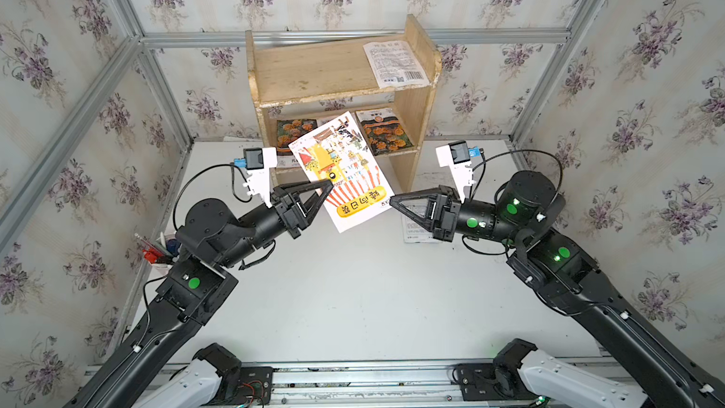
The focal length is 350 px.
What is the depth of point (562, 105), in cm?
104.7
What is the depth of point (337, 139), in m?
0.556
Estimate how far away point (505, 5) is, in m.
0.929
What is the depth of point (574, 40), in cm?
96.3
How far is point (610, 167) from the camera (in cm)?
88.6
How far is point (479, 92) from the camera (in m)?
1.149
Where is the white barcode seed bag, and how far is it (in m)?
(391, 62), 0.782 m
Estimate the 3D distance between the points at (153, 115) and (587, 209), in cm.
129.9
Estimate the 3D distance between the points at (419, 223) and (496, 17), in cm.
72.1
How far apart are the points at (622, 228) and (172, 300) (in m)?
1.000
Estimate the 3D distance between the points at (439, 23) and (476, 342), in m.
0.828
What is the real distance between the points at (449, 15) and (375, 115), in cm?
34.0
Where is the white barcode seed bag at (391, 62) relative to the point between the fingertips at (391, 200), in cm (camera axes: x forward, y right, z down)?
21.7, 3.2, -29.3
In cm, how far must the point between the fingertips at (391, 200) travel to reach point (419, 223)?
5.8
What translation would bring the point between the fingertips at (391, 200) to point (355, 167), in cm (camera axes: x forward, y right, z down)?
-0.4, -5.8, -5.3
